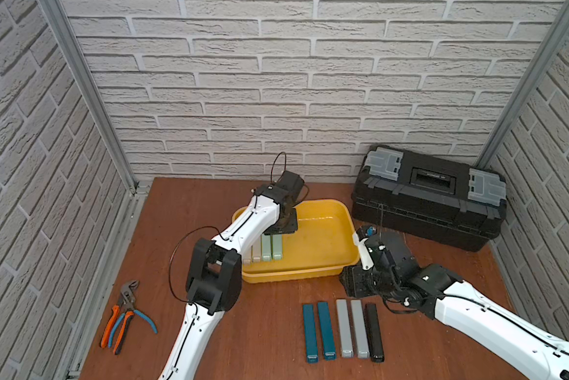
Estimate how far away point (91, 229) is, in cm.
102.2
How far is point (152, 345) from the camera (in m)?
0.876
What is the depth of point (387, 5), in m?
0.828
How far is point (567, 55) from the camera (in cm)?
84.8
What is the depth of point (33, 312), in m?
0.784
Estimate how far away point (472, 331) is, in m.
0.523
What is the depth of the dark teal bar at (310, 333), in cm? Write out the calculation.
True span: about 14.7 cm
Edges: (309, 303), (312, 363)
Span in the image = sqrt((312 - 309)^2 + (363 - 303)^2) = 60 px
Focal length: about 350 px
Distance from the camera = focal length * true span / span in the image = 350 * 14.7 / 60 = 85.8 cm
